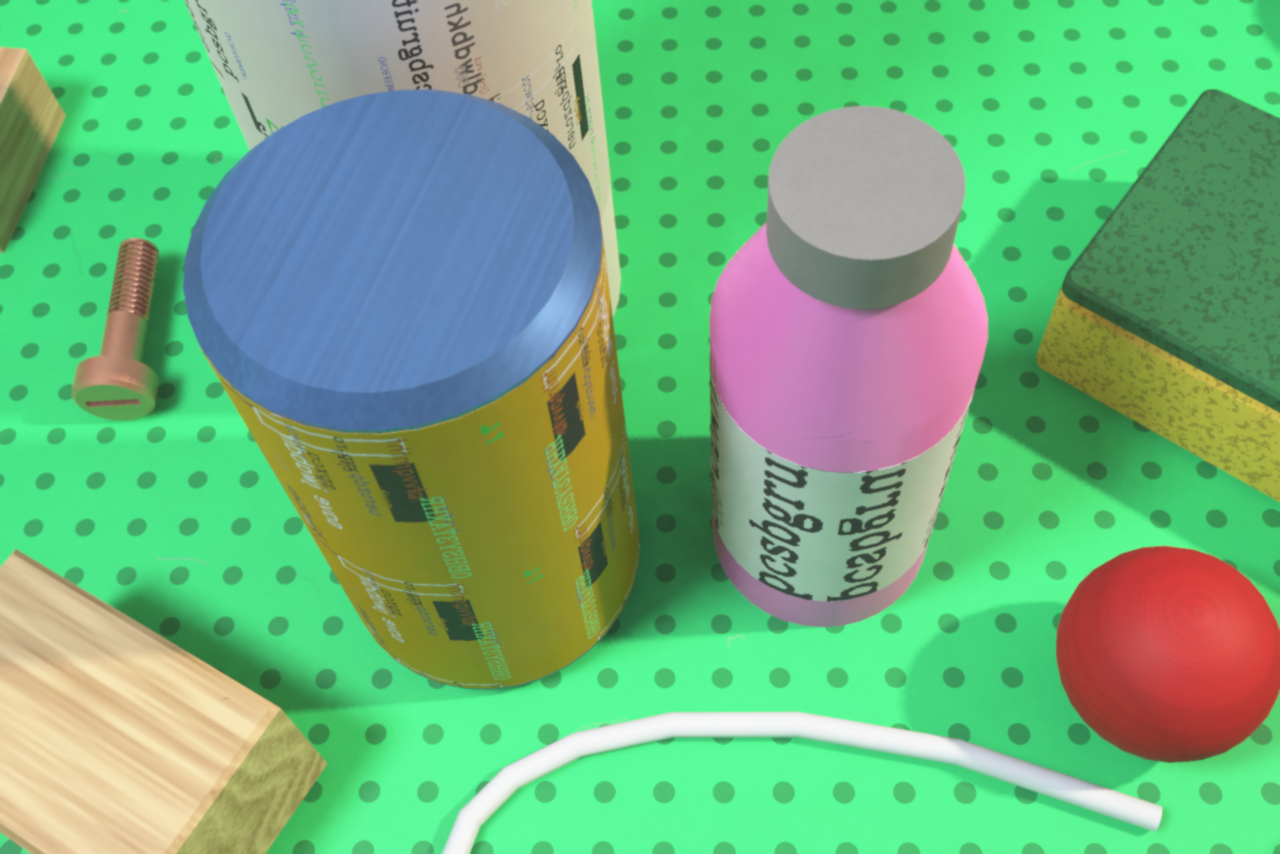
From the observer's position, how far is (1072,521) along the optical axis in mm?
322

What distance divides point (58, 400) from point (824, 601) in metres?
0.20

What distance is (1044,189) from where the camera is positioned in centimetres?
36.9

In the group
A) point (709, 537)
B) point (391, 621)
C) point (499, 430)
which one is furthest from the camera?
point (709, 537)

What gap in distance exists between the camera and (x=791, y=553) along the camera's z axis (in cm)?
28.2

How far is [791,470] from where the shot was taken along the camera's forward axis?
253 millimetres

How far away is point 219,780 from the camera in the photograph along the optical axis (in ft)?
0.86

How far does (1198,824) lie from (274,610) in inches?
7.99

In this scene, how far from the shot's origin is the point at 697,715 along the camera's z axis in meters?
0.30

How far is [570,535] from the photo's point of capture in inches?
10.22

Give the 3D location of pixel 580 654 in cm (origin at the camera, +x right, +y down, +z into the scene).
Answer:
(-1.3, 4.9, 30.6)

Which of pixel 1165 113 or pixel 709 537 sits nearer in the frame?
pixel 709 537

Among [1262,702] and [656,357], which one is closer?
[1262,702]

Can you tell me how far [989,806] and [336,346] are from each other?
0.17m

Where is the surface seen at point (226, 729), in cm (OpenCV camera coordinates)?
(-7.8, 5.7, 26.7)

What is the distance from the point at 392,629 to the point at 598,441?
6.8 cm

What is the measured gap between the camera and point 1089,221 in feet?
1.19
